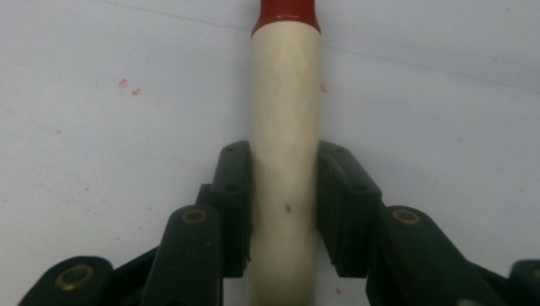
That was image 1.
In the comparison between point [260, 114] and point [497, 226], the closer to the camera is point [260, 114].
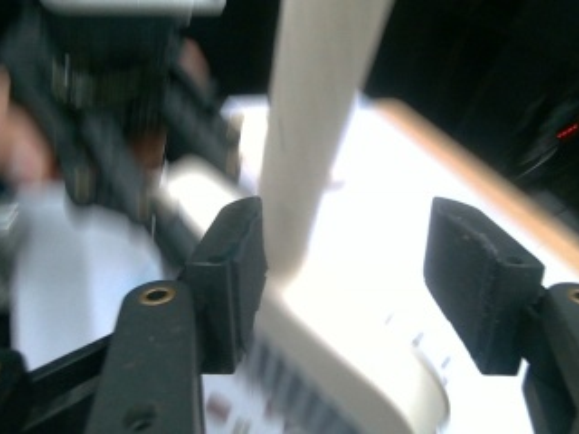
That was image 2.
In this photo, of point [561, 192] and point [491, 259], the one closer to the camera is point [491, 259].
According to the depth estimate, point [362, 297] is 338 millimeters from the camera.
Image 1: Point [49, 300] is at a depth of 50 millimeters.
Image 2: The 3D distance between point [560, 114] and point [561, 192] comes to 343 millimeters.
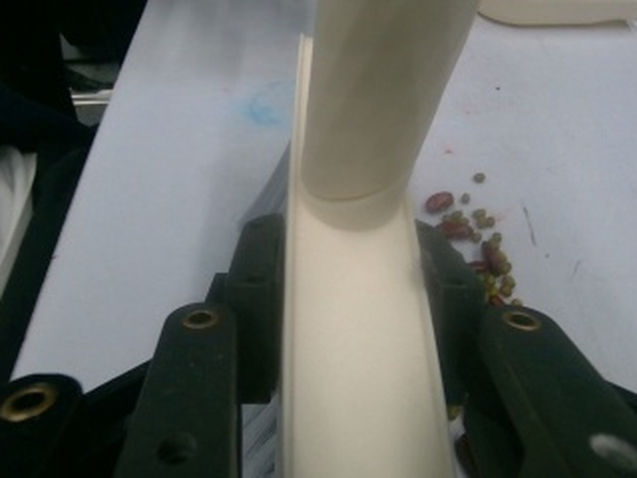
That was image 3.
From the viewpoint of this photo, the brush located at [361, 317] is 82 millimeters away.
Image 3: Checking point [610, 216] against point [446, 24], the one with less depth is point [446, 24].
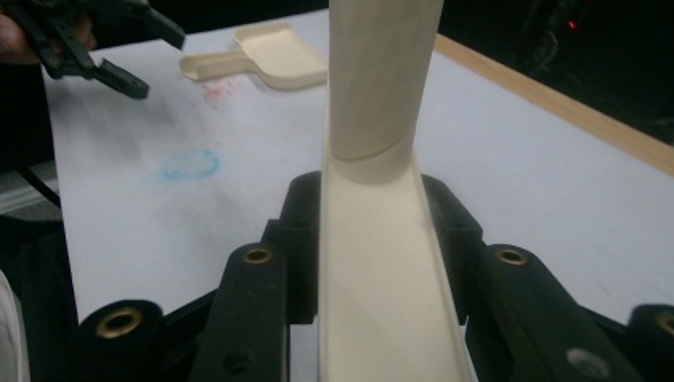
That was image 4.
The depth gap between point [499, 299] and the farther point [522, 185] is 262 millimeters.
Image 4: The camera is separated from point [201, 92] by 413 millimeters.
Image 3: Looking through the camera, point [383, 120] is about 79 millimeters away.
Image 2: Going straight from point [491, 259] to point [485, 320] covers 13 millimeters.
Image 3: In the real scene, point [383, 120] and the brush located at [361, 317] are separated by 36 millimeters, point to point.
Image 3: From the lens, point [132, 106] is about 237 millimeters away.
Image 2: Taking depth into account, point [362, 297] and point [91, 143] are 249 millimeters apart.
